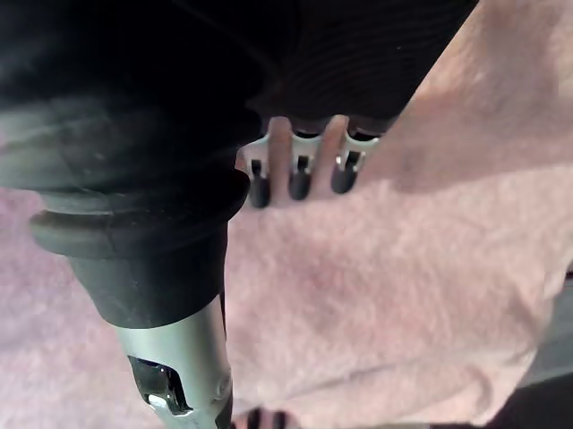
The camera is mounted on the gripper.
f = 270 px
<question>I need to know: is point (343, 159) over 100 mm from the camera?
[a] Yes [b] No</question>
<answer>a</answer>
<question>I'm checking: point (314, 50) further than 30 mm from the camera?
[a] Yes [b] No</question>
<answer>a</answer>
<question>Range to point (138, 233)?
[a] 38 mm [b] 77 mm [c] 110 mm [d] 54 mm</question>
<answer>d</answer>
